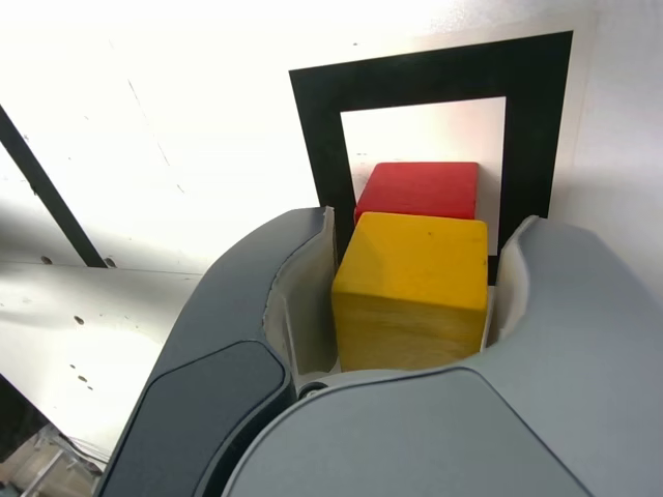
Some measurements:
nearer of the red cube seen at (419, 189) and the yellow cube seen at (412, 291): the yellow cube
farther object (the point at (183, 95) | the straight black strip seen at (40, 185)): the straight black strip seen at (40, 185)
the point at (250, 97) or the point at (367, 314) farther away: the point at (250, 97)
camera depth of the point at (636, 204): 149 mm
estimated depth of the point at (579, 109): 136 mm
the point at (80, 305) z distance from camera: 325 mm
